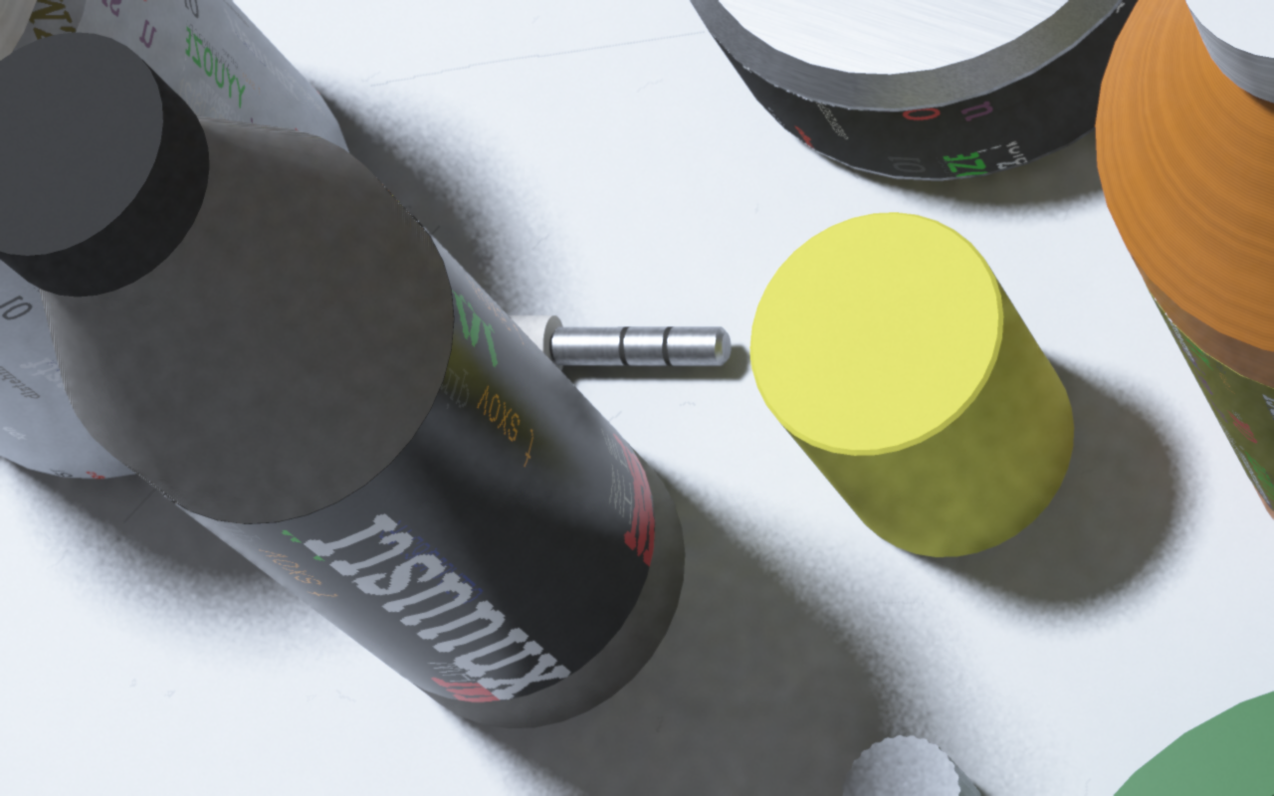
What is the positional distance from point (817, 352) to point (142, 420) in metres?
0.11

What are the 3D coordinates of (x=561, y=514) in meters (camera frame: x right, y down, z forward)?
(-0.011, 0.017, 0.531)

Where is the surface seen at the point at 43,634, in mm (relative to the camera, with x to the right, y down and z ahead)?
(-101, 40, 613)

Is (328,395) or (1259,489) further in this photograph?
(1259,489)

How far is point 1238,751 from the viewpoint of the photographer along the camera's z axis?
1.678 ft

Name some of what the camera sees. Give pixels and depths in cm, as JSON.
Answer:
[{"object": "cylinder", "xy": [913, 383], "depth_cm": 52.4}]

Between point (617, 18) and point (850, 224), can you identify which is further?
point (617, 18)

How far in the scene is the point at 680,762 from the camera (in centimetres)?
56.6

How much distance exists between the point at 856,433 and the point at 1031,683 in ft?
0.18

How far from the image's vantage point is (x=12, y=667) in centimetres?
61.3

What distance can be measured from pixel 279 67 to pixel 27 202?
16.5 cm

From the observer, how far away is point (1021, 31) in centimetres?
55.3

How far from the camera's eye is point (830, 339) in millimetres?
531

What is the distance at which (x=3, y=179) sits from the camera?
442 mm

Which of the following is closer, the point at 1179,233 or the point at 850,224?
the point at 1179,233

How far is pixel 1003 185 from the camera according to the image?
584mm

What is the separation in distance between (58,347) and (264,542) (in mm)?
44

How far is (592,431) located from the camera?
0.54 meters
